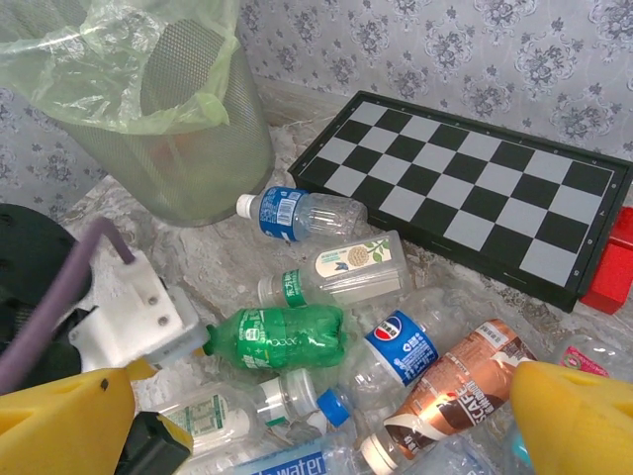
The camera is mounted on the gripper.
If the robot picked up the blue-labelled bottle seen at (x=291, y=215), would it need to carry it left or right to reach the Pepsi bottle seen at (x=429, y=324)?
right
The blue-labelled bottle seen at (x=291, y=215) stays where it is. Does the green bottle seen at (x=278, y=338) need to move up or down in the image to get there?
up
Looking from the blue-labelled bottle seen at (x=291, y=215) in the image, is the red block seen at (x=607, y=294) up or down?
down
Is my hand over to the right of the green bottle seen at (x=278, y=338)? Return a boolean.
true
